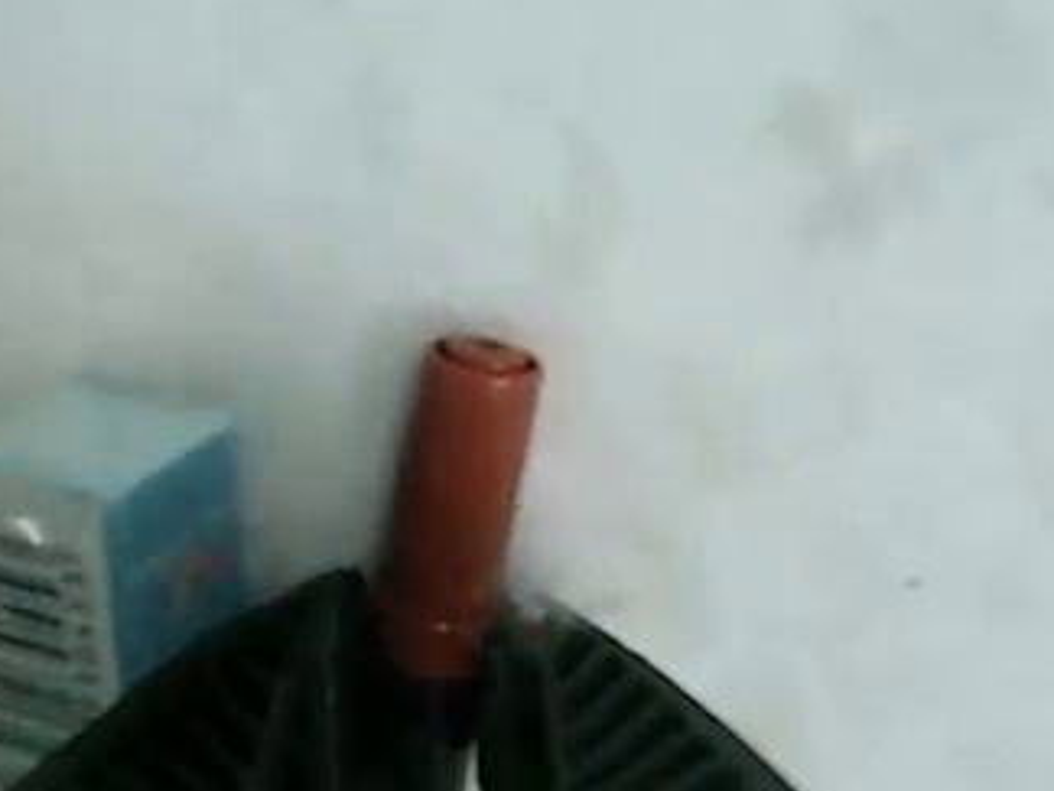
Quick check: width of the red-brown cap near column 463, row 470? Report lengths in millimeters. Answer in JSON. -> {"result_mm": 11}
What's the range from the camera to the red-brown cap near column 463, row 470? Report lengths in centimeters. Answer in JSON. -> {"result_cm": 13.4}
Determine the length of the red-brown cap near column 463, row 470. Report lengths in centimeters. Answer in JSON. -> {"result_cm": 3.2}
